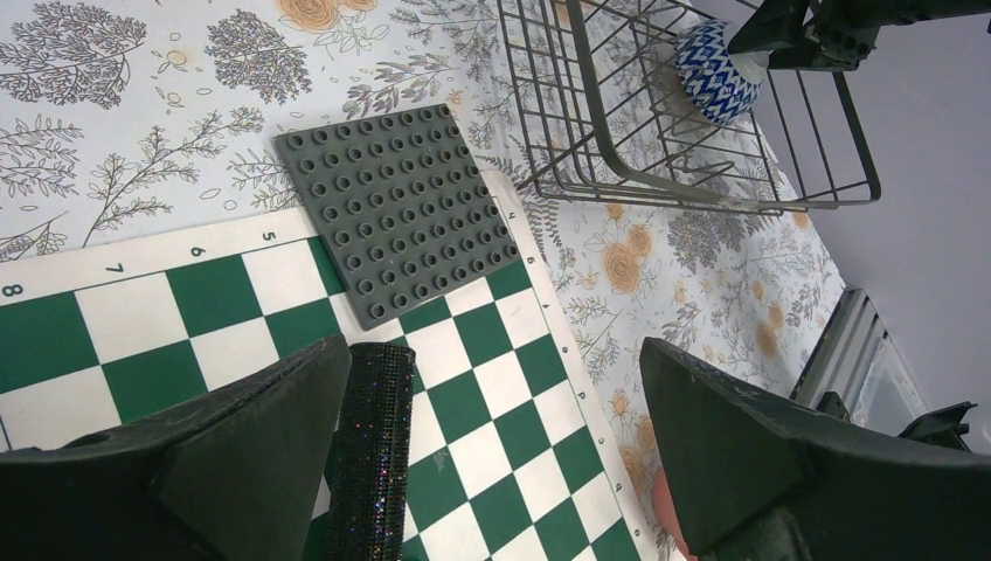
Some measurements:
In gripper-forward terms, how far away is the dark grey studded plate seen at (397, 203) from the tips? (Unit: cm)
16.9 centimetres

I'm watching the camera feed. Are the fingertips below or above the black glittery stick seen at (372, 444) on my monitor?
Above

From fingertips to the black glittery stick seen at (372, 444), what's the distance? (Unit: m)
0.137 metres

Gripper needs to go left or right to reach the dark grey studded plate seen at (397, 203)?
Left

